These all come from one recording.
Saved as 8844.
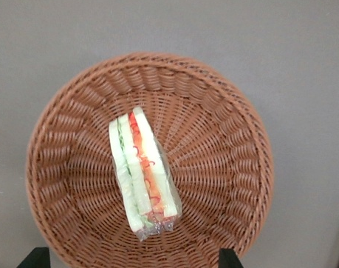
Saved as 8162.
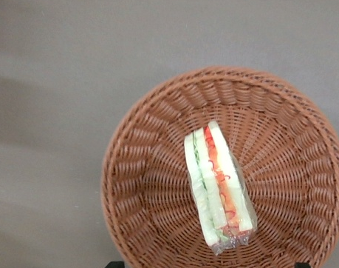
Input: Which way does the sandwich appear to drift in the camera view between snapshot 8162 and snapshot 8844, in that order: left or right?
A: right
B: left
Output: B: left
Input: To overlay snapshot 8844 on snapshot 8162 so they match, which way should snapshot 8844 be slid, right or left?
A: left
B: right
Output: B: right
